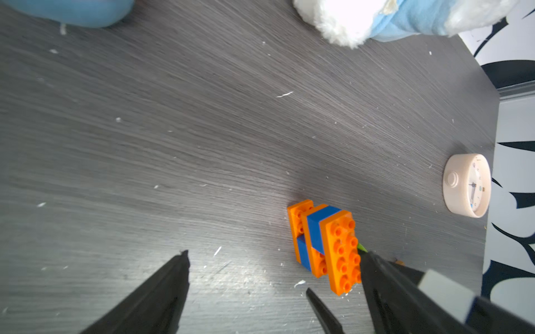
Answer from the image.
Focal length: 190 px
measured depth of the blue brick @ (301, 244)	0.204 meters.
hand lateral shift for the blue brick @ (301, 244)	0.034 meters right.
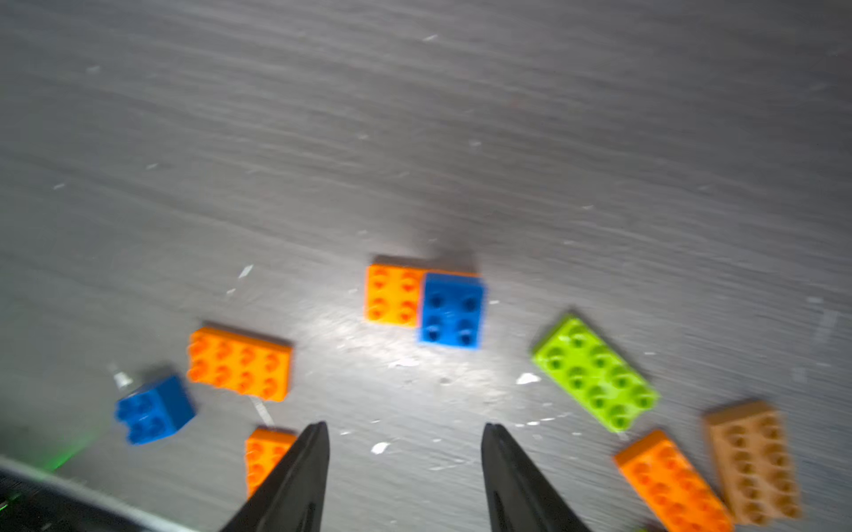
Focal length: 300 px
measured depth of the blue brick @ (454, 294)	0.143 meters.
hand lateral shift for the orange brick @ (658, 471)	0.139 meters right.
